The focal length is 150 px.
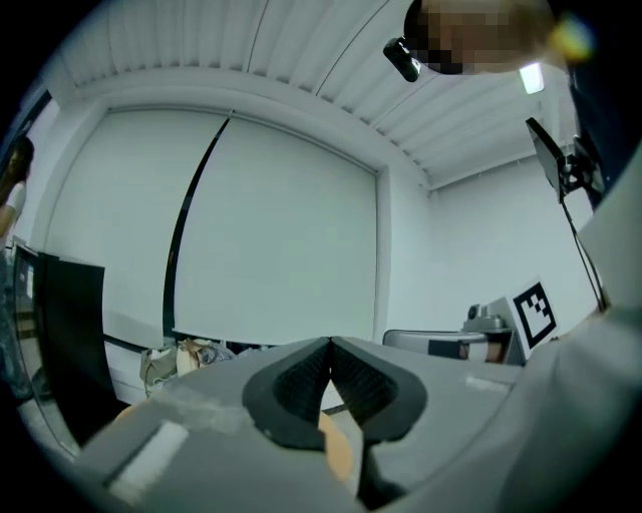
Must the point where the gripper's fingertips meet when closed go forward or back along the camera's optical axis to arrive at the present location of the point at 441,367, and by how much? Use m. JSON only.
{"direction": "back", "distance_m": 0.057}

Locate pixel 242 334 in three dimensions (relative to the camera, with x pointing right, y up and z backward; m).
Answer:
(-0.565, -0.551, -0.934)

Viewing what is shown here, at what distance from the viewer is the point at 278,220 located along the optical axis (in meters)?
1.096

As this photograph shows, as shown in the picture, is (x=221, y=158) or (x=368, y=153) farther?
(x=368, y=153)

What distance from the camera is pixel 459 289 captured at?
4.560ft

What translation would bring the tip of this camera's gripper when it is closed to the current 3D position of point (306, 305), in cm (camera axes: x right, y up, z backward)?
(-12.4, -32.0, -102.7)

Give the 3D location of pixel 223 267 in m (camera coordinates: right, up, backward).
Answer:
(-0.671, -0.067, -0.922)

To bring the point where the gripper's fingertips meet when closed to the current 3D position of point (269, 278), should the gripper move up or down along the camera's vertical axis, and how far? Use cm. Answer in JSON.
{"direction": "down", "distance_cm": 9.6}

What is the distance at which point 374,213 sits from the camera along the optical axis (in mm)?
1502

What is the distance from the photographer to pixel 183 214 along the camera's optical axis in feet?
2.658

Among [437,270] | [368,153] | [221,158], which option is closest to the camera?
[221,158]

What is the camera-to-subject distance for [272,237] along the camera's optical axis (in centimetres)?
107.0

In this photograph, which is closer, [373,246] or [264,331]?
[264,331]

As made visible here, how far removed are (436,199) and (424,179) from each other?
0.332 meters

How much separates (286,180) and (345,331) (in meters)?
1.393

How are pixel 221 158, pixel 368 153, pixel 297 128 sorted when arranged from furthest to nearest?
pixel 368 153 > pixel 297 128 > pixel 221 158

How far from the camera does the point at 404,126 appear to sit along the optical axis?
1142 millimetres

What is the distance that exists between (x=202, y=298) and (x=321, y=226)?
104.5 cm

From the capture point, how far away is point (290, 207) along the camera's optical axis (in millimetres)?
1140

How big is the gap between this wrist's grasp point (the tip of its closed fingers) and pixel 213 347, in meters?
0.984

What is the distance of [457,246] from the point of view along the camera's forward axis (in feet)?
4.843

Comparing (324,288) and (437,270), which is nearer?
(324,288)

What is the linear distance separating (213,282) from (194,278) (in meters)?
0.138

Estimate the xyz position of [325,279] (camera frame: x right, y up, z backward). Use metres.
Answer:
(0.034, -0.179, -1.219)

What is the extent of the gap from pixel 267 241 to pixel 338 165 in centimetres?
103.1

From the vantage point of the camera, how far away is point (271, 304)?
103.4 cm

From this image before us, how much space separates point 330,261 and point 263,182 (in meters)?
0.832
